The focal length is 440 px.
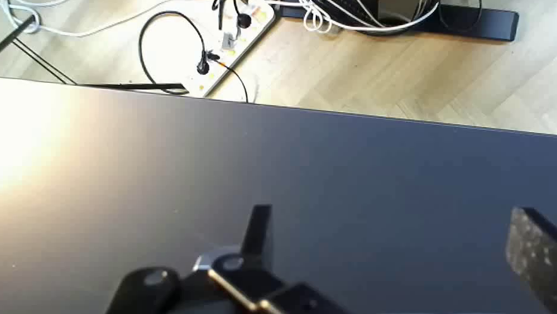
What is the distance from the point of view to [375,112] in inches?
51.70

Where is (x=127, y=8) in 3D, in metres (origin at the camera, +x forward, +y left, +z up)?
(1.532, 0.503, 0.497)

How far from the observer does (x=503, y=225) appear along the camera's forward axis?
0.427 meters

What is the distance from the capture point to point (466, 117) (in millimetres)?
1256

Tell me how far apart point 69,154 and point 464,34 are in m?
1.092

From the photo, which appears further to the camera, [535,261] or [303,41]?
[303,41]

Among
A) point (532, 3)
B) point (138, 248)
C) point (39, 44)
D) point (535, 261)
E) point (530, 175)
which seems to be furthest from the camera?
point (39, 44)

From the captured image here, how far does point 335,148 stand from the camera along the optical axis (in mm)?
458

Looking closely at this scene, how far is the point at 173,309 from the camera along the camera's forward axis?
0.102m

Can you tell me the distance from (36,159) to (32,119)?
0.047m

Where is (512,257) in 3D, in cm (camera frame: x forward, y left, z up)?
(15.2, -8.5, -3.6)

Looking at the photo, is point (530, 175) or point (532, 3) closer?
point (530, 175)

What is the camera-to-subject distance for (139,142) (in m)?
0.507

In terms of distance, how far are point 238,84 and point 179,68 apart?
0.201m

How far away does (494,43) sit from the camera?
48.21 inches

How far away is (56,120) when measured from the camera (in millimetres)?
527

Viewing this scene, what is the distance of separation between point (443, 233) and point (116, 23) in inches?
55.60

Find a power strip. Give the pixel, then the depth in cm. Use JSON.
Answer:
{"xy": [238, 39], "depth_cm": 136.4}
